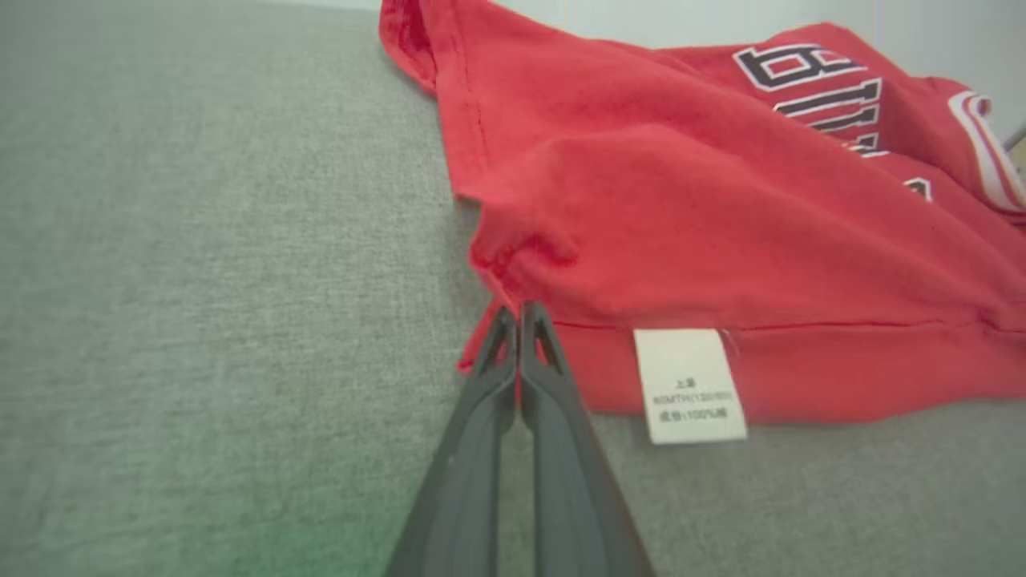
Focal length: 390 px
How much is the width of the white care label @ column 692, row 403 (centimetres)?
Just about 2.6 centimetres.
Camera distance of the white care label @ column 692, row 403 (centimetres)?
10.6 centimetres, roughly.
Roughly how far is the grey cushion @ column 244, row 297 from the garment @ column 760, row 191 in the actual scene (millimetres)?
174 millimetres or so.
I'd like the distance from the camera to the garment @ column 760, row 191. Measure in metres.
Estimated at 0.140 metres.
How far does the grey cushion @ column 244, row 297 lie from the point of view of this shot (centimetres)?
Depth: 10.4 centimetres.
